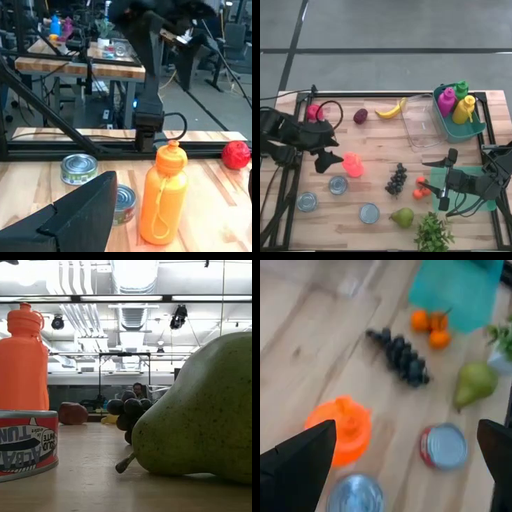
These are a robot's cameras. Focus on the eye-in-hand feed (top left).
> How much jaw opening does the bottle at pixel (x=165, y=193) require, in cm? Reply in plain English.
A grasp on the bottle at pixel (x=165, y=193) requires a jaw opening of about 7.2 centimeters.
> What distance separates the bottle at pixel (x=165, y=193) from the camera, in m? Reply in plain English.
The bottle at pixel (x=165, y=193) appears at a camera distance of 0.407 meters.
